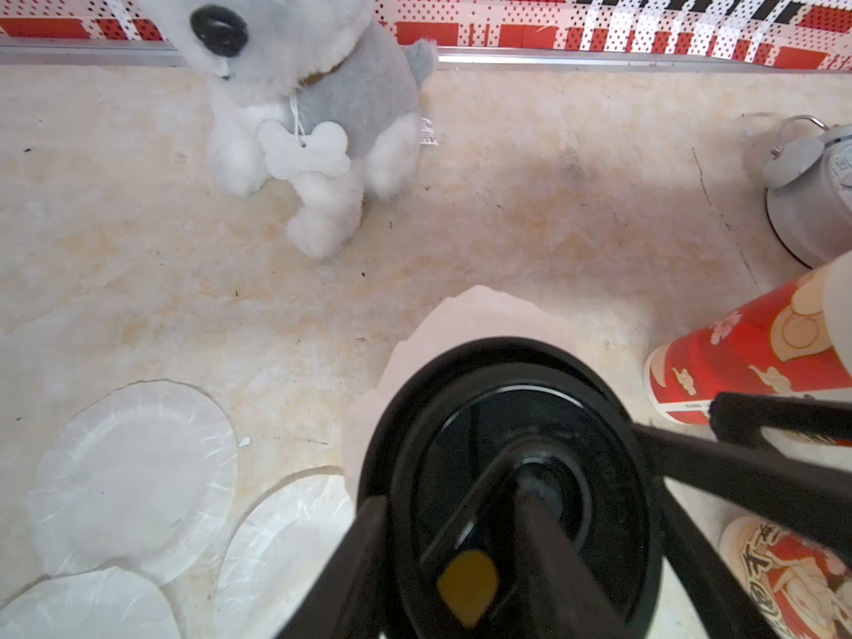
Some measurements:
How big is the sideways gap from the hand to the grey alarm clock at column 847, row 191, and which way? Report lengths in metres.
Probably 0.353 metres right.

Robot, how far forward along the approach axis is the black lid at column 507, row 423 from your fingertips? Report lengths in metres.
Roughly 0.012 metres.

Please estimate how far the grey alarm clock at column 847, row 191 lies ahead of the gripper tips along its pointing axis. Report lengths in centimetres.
Looks like 27.5 centimetres.

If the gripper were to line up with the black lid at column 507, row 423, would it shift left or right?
Right, I think.

